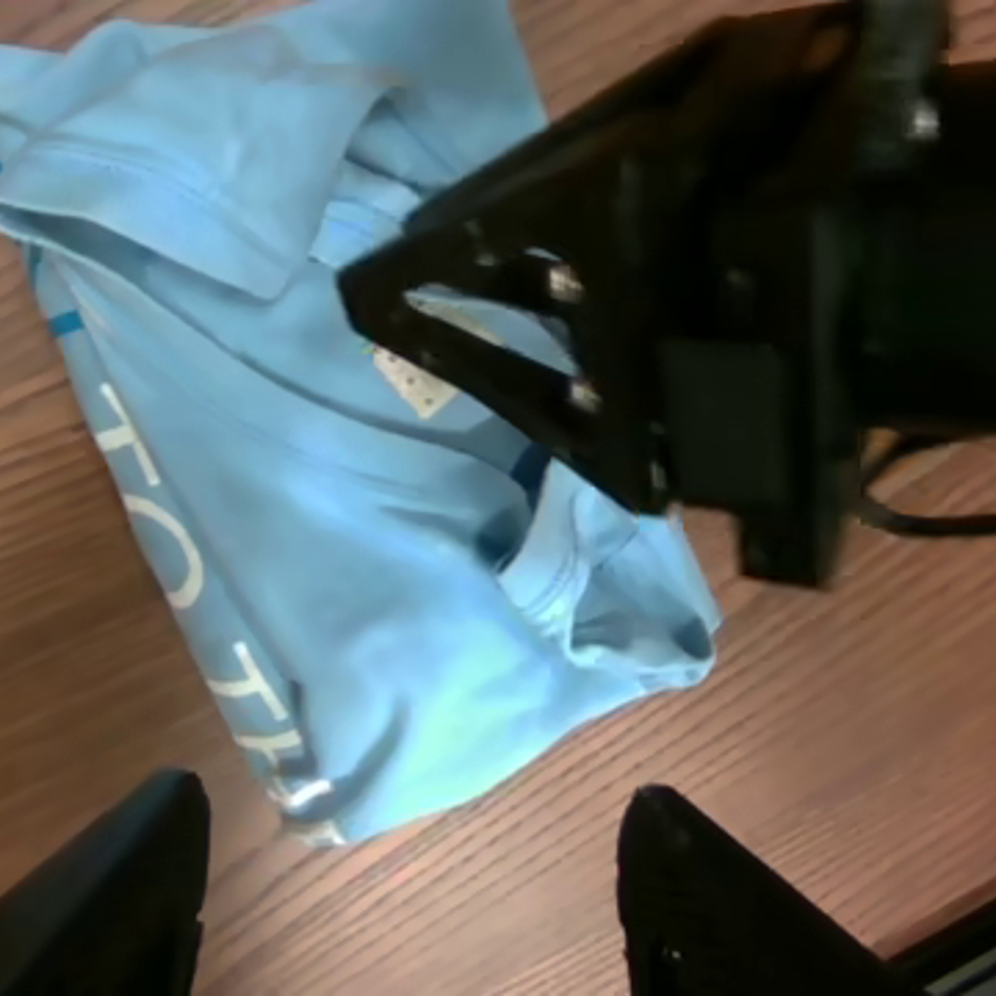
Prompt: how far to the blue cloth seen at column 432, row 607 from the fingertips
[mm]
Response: 186

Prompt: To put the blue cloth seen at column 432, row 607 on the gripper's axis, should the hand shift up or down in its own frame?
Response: down

